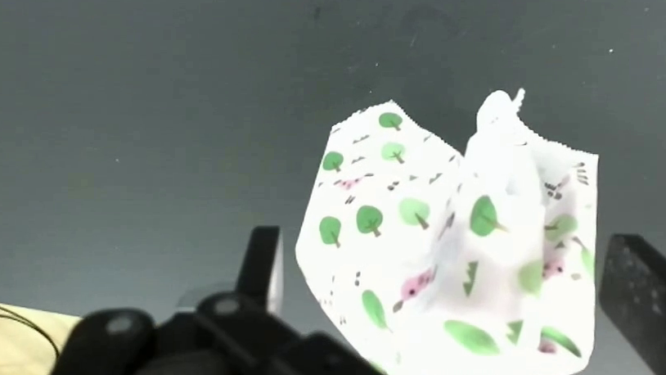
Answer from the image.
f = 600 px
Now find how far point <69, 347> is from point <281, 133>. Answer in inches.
roughly 14.3 in
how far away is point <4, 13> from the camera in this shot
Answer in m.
roughly 0.432 m
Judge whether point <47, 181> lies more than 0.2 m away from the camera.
yes
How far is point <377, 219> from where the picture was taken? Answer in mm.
roughly 255 mm
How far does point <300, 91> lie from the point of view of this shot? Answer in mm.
roughly 436 mm
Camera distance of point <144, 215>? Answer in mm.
roughly 516 mm
